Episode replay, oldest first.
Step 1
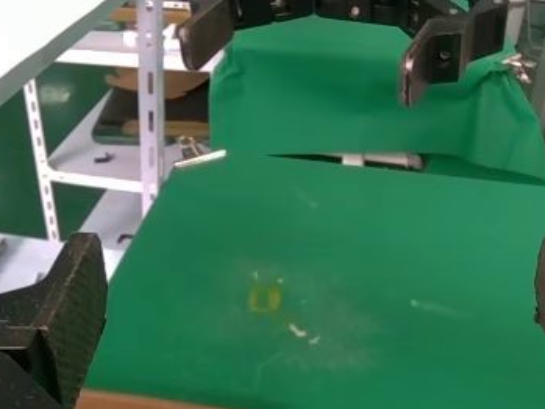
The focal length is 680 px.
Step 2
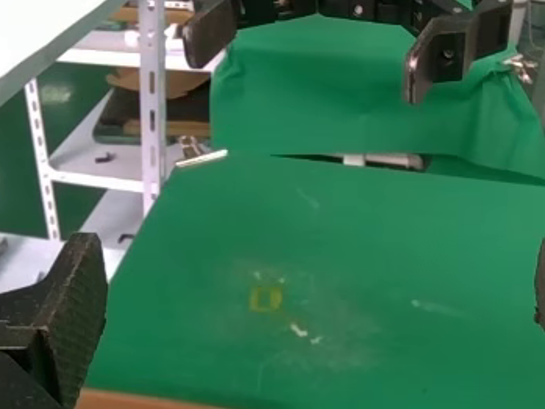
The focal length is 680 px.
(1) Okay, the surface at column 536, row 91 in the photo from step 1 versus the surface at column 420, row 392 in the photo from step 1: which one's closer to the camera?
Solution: surface at column 420, row 392 in the photo from step 1
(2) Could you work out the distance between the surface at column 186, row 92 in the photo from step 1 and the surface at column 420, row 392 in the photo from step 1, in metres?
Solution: 1.352
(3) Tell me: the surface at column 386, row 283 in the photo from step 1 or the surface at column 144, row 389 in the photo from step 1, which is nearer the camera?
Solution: surface at column 144, row 389 in the photo from step 1
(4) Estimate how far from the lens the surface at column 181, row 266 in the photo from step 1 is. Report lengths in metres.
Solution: 0.722
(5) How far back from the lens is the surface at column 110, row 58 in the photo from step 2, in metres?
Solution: 1.519
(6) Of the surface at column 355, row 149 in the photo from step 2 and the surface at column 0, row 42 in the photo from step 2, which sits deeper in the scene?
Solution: surface at column 355, row 149 in the photo from step 2
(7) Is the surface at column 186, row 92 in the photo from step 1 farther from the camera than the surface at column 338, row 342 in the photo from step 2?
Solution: yes
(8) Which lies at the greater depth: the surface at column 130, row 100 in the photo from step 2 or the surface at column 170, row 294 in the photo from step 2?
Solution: surface at column 130, row 100 in the photo from step 2
